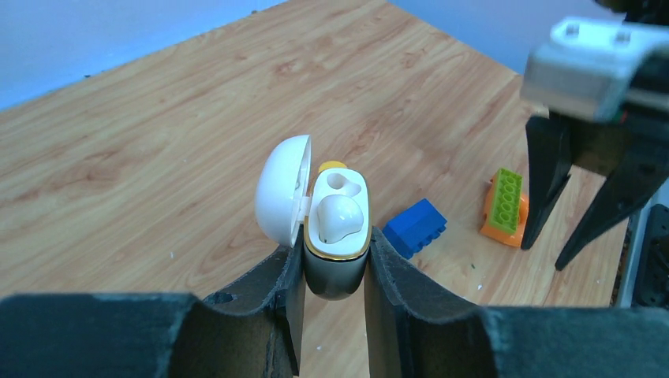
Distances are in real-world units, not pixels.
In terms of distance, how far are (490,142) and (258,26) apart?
45.1cm

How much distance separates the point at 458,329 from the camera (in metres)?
0.042

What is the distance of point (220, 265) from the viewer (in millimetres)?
349

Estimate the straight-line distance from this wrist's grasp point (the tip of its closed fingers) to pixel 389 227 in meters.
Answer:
0.236

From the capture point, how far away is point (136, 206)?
0.370m

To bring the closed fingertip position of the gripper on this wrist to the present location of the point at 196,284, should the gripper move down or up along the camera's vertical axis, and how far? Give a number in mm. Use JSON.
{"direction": "down", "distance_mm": 74}

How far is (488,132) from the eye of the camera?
0.552 metres

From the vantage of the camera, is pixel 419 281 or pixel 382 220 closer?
pixel 419 281

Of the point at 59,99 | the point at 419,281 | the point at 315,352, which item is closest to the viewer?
the point at 419,281

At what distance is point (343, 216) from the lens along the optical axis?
10.8cm

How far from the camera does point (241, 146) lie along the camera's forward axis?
0.444m

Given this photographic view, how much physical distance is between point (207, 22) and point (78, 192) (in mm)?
370

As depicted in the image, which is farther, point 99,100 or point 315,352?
point 99,100

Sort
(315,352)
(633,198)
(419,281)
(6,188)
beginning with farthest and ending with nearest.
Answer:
(6,188)
(315,352)
(633,198)
(419,281)

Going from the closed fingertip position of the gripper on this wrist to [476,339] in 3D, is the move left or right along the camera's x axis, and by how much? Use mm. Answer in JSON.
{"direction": "right", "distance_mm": 18}

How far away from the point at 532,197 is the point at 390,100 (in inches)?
13.69

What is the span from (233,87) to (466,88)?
40.3cm

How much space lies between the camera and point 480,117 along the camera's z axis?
0.572 metres

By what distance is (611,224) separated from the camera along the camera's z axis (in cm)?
21.8

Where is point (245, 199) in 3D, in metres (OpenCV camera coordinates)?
(-0.111, 0.009, 0.399)

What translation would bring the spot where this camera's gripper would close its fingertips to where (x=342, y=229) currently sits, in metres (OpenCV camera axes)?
(0.002, -0.006, -0.042)

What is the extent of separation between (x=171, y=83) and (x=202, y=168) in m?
0.167

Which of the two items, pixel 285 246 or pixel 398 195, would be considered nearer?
pixel 285 246

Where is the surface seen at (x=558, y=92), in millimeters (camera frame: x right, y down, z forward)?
(102, -47, 158)

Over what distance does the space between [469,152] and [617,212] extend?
316mm

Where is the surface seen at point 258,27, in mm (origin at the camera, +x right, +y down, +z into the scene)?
(-148, -298, 612)

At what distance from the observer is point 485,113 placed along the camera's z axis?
58.2cm
